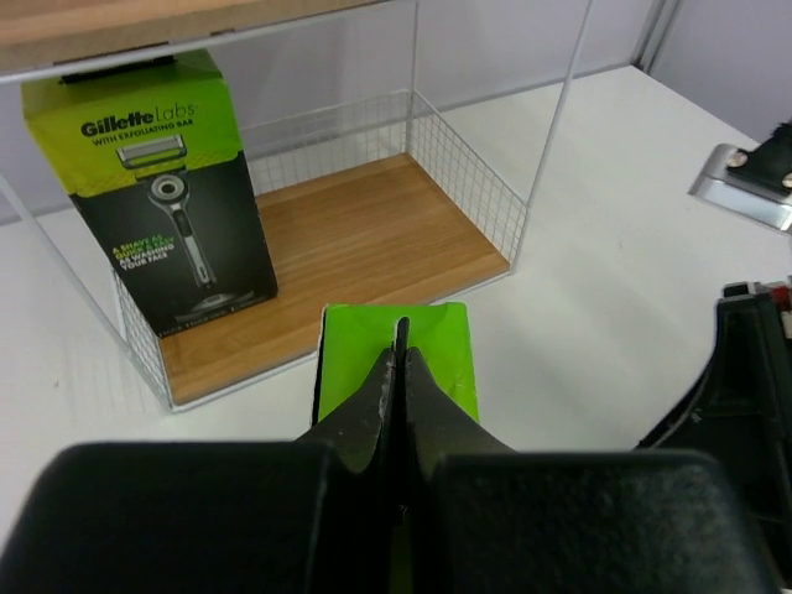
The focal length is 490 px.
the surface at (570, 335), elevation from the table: 0 cm.
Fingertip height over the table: 20 cm.
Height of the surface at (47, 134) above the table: 19 cm.
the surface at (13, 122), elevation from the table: 8 cm.
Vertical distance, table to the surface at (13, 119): 8 cm.
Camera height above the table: 32 cm.
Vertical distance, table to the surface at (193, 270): 7 cm.
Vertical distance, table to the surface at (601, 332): 0 cm.
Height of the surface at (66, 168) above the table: 17 cm.
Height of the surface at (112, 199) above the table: 14 cm.
